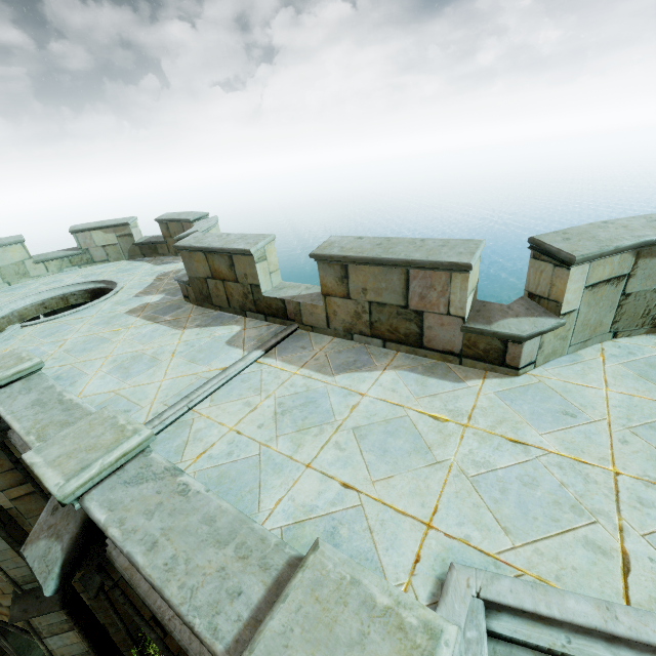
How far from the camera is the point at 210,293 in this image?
714 centimetres

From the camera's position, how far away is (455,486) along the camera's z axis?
9.64ft

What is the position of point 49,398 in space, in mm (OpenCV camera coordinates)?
(-3984, 1005, 4695)

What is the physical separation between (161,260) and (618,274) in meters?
13.0

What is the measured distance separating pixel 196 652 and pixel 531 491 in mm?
3112

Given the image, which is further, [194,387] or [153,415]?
[194,387]

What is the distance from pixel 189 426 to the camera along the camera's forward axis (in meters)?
4.05

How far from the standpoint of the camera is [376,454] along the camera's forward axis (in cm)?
335

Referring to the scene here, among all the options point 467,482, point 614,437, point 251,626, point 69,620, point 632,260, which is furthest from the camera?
point 69,620

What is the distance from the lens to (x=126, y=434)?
3484mm

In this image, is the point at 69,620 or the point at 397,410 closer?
the point at 397,410

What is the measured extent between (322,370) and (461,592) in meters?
3.00

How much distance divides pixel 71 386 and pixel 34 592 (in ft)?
17.8

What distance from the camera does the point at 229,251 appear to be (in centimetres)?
607

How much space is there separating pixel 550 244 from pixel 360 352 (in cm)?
281

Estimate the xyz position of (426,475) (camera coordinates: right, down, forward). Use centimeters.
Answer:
(93, 138, 307)

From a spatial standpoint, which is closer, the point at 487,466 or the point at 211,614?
the point at 211,614

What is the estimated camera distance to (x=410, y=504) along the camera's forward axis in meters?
2.84

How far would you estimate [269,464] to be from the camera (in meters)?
3.39

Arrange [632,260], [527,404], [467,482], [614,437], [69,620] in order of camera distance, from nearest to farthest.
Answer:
[467,482] < [614,437] < [527,404] < [632,260] < [69,620]

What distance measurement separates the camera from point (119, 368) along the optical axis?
5535 millimetres

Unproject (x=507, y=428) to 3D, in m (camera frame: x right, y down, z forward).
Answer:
(1.88, 1.06, 3.44)

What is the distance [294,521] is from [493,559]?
1.56 m
